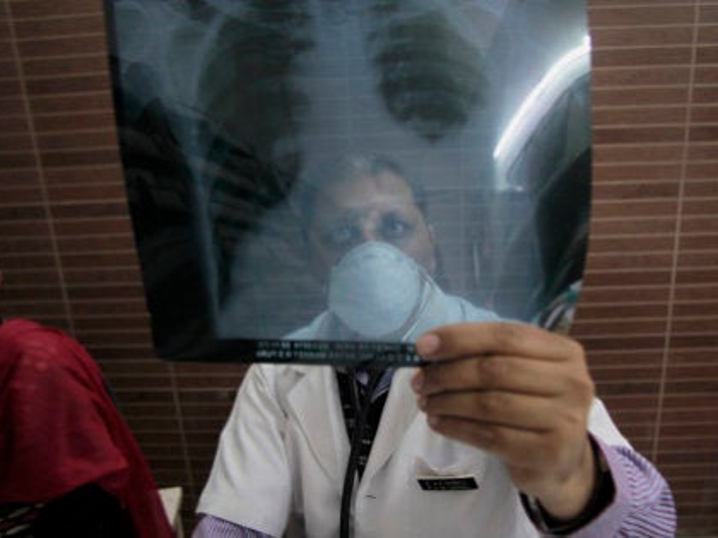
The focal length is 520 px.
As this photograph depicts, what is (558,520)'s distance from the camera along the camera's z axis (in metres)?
0.58

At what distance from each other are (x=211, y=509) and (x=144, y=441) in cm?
126

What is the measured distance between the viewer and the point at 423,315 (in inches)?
17.4

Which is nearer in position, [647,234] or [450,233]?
[450,233]

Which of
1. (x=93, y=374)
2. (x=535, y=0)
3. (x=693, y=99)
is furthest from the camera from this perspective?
(x=693, y=99)

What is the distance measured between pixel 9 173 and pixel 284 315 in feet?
5.62

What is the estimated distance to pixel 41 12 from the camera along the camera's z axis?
63.8 inches

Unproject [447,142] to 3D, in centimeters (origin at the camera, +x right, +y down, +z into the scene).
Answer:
(7, -10, 42)

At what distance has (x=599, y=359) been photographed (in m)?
1.72

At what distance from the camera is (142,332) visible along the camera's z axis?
184cm

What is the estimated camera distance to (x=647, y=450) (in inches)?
71.2

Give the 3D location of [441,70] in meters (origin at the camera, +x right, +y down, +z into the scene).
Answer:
(0.07, -0.16, 0.42)

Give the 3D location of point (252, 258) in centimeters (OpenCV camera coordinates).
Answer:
(-9, -1, 46)

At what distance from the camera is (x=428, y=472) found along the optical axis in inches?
31.2

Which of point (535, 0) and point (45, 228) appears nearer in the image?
point (535, 0)

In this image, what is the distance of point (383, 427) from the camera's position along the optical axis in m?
0.82

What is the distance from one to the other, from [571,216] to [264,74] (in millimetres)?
282

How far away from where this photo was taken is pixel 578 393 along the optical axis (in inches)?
17.8

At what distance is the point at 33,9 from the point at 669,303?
2203 millimetres

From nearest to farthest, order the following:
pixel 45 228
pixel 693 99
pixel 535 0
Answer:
pixel 535 0 → pixel 693 99 → pixel 45 228

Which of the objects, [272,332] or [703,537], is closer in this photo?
[272,332]

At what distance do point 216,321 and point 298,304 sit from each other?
8 cm

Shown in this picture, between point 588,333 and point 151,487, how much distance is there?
1.37 m
